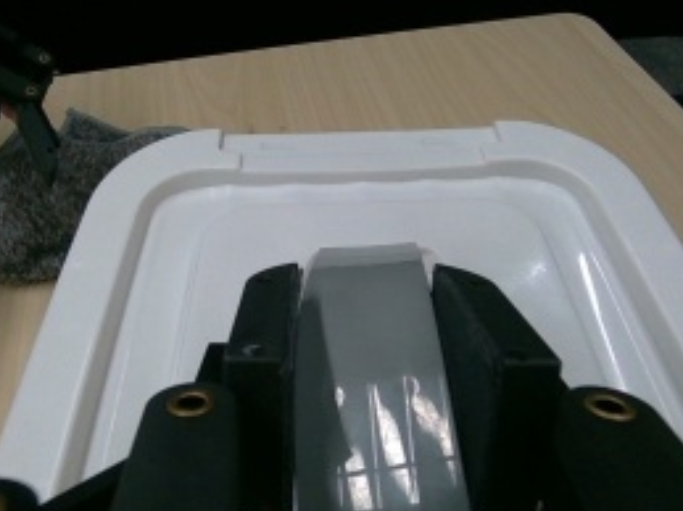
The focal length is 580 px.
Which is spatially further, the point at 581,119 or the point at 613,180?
the point at 581,119

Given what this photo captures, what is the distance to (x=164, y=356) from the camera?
0.131 meters

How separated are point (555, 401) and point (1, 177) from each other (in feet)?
1.175

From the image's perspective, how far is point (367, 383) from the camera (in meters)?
0.082

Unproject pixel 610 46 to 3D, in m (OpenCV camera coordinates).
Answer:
(0.241, -0.188, 0.531)

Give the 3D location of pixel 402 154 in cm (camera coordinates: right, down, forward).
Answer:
(1.9, -3.2, 18.6)

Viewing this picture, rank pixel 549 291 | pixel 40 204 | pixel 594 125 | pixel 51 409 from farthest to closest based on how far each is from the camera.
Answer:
pixel 594 125 > pixel 40 204 > pixel 549 291 > pixel 51 409

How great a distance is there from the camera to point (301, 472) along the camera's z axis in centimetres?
7.6

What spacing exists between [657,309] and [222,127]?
1.213 ft

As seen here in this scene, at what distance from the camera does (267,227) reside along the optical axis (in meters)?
0.172

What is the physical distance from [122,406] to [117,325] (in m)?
0.026

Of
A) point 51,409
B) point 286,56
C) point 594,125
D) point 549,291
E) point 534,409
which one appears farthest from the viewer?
point 286,56

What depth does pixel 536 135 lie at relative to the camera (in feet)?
0.627

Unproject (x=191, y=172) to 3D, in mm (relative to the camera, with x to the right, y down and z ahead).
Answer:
(-47, -26, 176)

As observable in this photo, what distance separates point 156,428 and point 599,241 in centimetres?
14.6

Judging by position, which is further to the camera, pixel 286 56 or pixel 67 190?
pixel 286 56

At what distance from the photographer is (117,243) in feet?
0.503

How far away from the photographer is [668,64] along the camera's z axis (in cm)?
158.6

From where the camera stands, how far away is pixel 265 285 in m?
0.092

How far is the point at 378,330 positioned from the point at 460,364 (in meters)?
0.013

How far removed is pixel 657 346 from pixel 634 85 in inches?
17.02

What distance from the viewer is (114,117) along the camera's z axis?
17.78 inches

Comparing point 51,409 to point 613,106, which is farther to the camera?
point 613,106
